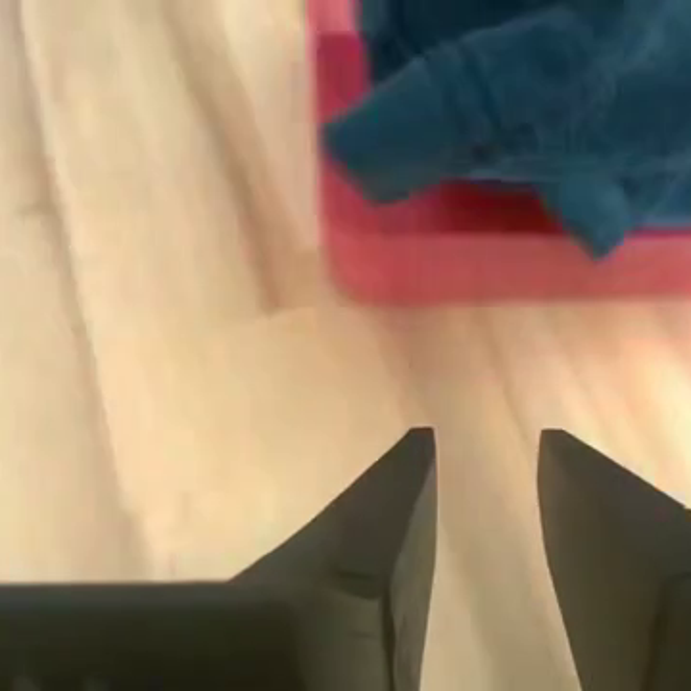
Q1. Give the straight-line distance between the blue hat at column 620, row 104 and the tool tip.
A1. I estimate 6.2in.

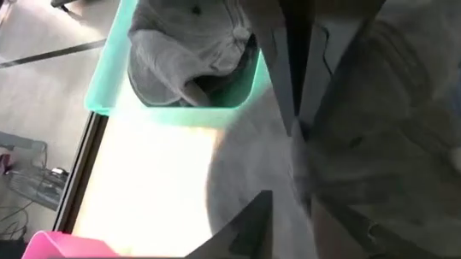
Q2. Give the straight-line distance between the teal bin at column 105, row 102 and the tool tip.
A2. I estimate 14.3in.

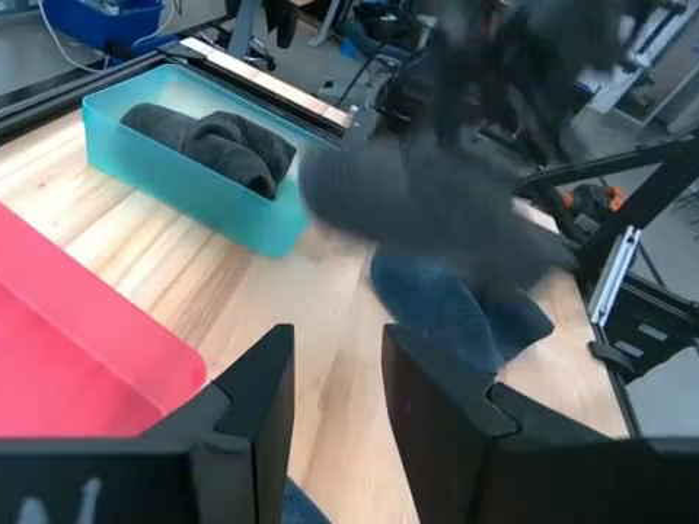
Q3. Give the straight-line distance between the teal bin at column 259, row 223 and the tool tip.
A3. I estimate 14.4in.

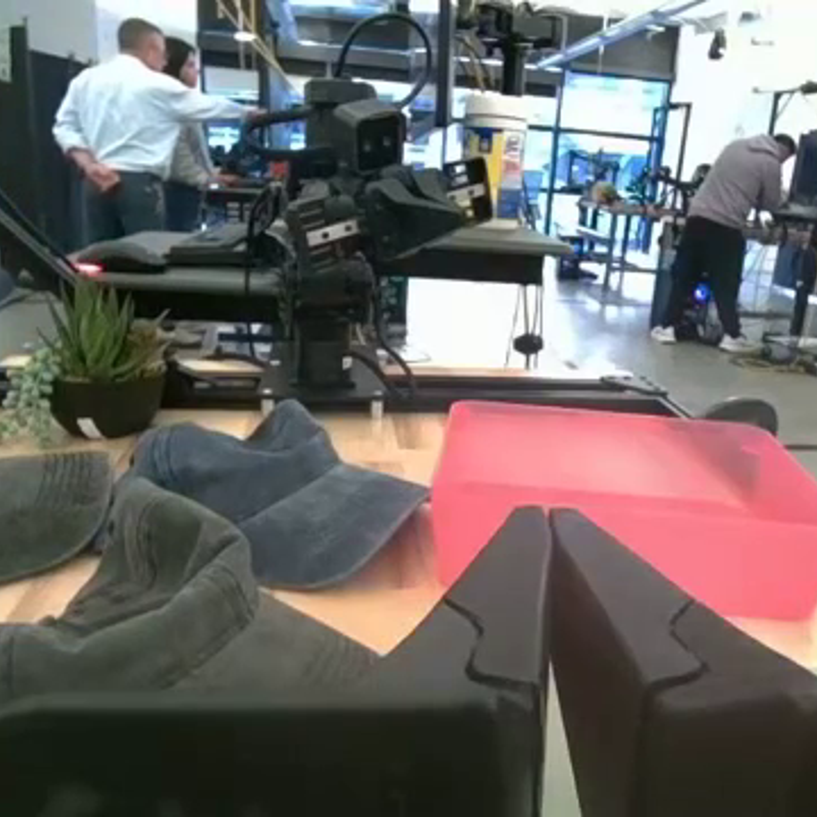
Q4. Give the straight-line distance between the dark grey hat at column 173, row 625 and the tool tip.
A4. I estimate 9.6in.

